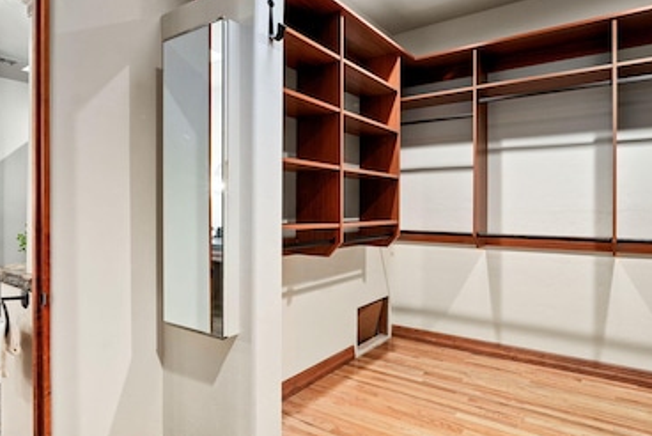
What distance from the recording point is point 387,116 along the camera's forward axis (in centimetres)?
336

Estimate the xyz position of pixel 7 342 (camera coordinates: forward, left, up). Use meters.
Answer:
(1.95, 1.43, -0.55)

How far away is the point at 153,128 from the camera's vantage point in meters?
1.94

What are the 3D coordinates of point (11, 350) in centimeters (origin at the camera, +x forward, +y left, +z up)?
(193, 140, -58)

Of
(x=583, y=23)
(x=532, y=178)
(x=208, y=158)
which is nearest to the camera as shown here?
(x=208, y=158)

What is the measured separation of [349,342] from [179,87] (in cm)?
241

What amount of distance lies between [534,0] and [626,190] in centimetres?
166

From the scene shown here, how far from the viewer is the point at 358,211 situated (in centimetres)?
366

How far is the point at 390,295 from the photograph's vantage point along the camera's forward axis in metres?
3.97

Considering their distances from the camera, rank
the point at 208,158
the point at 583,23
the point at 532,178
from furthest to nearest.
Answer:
the point at 532,178
the point at 583,23
the point at 208,158

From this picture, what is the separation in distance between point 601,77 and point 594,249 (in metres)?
1.24

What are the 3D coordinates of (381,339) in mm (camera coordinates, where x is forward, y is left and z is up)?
(3835, -499, -1063)

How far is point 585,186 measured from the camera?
3.17 m

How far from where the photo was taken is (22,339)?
195cm

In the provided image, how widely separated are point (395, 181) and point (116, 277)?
221 centimetres

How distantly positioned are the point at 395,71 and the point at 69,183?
249 centimetres

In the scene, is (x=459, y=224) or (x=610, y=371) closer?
(x=610, y=371)

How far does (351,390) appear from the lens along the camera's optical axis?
2927 mm

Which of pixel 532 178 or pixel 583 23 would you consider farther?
pixel 532 178

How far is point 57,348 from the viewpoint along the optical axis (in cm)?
171

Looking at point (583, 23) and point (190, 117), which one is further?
point (583, 23)

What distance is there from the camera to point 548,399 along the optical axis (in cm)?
277

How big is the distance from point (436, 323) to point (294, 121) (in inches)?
86.8
